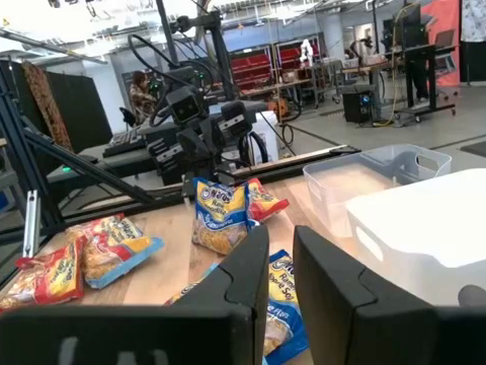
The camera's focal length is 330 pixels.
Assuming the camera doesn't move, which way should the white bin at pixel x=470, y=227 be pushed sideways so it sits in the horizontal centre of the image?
left
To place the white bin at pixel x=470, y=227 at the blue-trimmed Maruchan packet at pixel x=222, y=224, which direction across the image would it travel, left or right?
left
